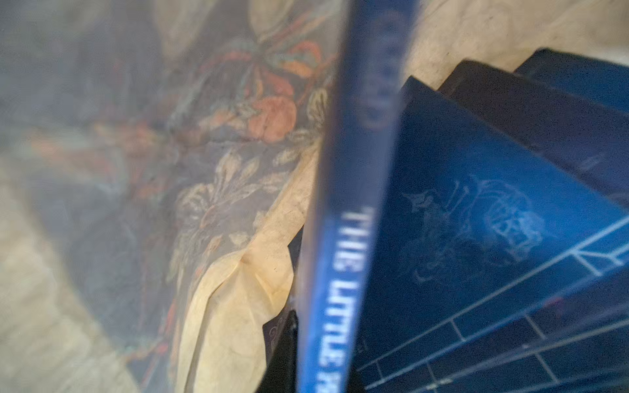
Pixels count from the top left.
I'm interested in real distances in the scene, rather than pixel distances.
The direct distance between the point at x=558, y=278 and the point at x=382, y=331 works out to 8 cm.
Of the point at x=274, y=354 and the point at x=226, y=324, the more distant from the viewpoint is the point at x=226, y=324.
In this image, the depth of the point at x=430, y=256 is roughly 12 cm.
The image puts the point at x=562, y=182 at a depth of 8 cm.
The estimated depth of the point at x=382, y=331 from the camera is 13 cm.
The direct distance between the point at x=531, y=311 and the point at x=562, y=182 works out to 5 cm.
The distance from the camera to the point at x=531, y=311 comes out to 9 cm.
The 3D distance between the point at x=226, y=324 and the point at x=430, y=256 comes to 16 cm.
